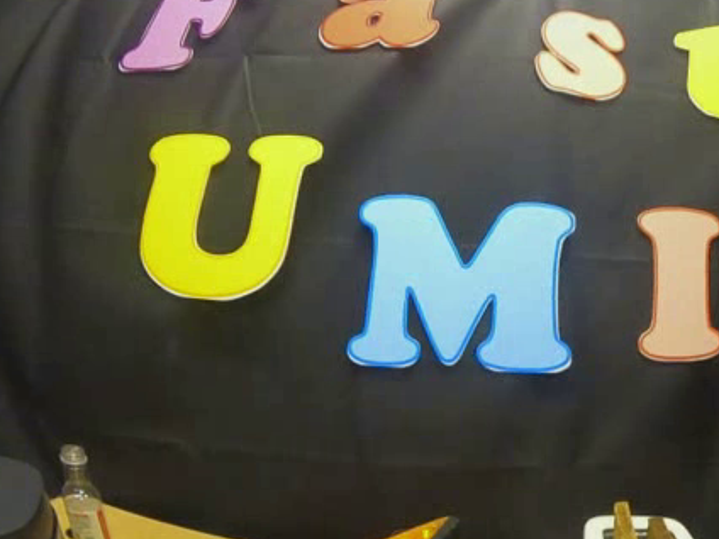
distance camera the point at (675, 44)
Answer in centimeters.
101.3
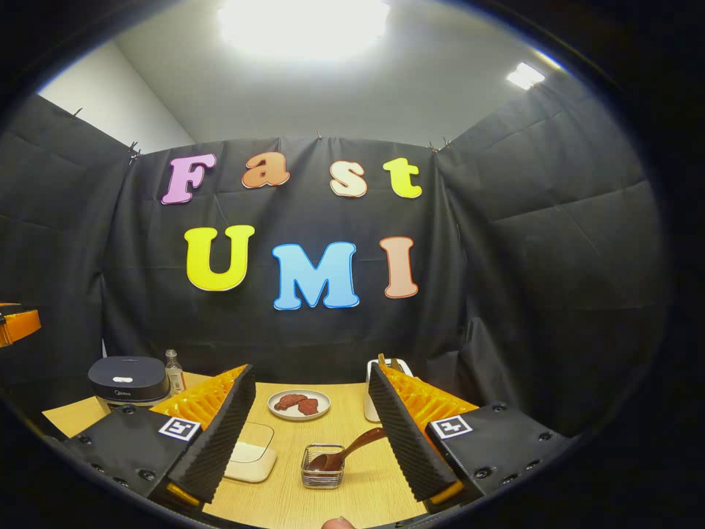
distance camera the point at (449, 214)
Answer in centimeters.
125.2
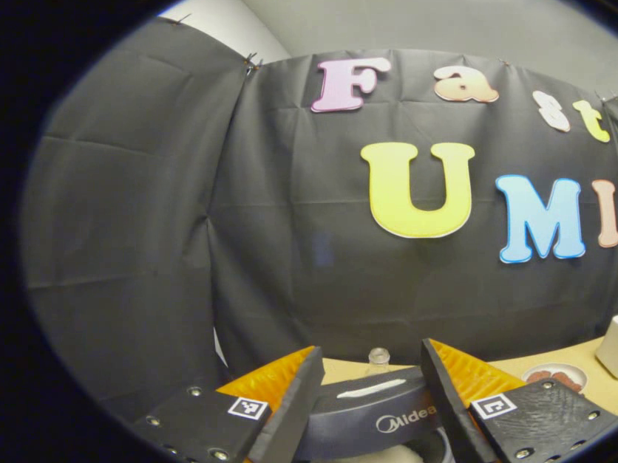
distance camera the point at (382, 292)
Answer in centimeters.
66.6
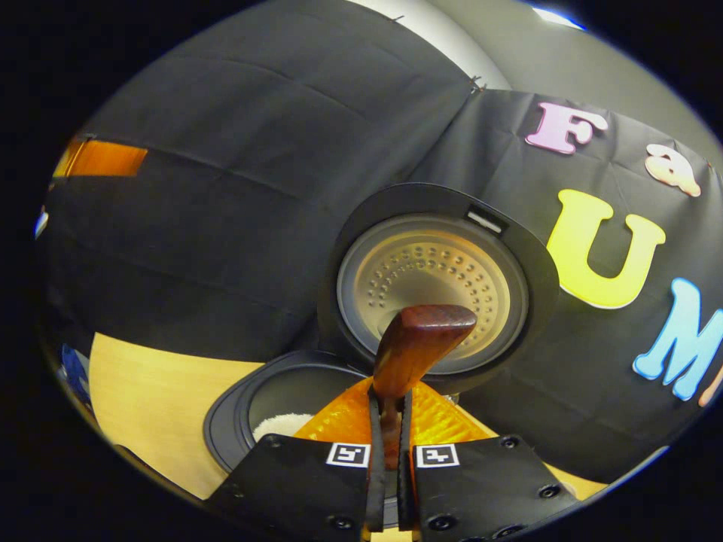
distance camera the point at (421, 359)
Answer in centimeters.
8.0
